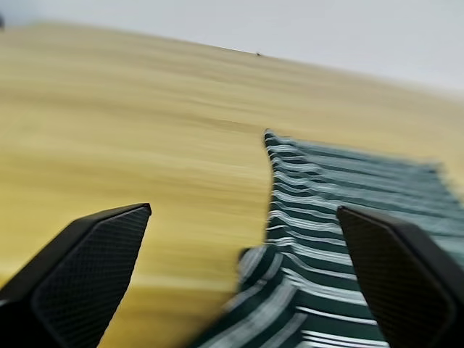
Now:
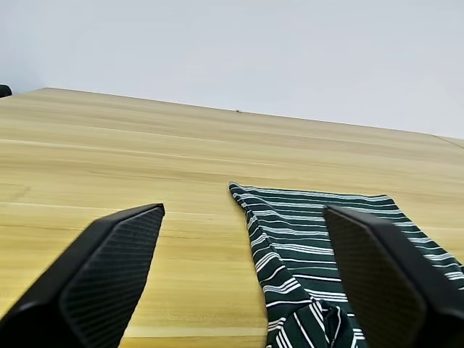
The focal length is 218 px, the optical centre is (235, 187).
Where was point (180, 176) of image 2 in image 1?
[205, 123]
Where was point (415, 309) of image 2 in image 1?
on the gripper
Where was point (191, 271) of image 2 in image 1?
[231, 226]
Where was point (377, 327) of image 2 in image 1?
on the gripper
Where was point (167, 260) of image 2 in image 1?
[203, 213]
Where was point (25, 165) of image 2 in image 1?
[32, 104]
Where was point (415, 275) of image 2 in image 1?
on the gripper
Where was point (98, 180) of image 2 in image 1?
[116, 123]
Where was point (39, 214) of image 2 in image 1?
[55, 158]
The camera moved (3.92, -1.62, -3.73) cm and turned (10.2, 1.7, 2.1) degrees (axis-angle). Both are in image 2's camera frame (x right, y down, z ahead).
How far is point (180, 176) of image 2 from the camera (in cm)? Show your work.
Match in image 1: (205, 123)
Lens distortion: small
Without the rotation = (205, 123) rotated by (-10.2, -1.7, -2.1) degrees = (198, 164)
Disparity in x = 198 - 180 = 18 px
Pixels from centre = 198 - 235 = -37 px
Depth = (focal length · move right - pixels from centre · move ahead) / disparity = (218 · 3.92 - (-37) · (-3.73)) / 18 = (854.56 - 138.01) / 18 = 716.55 / 18 = 39.8 cm
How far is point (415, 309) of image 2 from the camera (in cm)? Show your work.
Match in image 1: it moves with the camera, so can't triangulate
Estimated depth ≈ 4.7 cm
